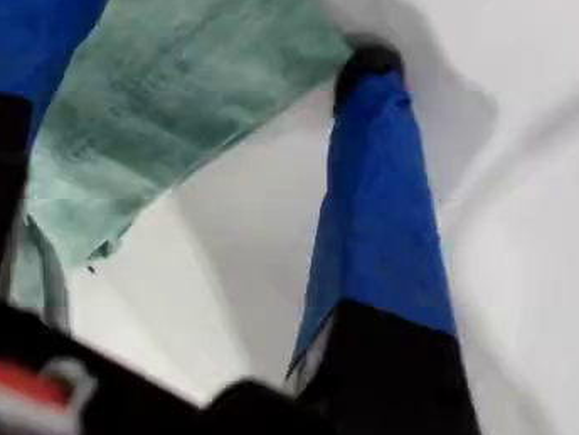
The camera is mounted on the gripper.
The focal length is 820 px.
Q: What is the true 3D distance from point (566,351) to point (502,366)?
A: 2.0cm
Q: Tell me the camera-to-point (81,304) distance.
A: 31.8cm
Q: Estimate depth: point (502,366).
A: 24.2cm
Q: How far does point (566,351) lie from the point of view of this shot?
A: 23.1cm
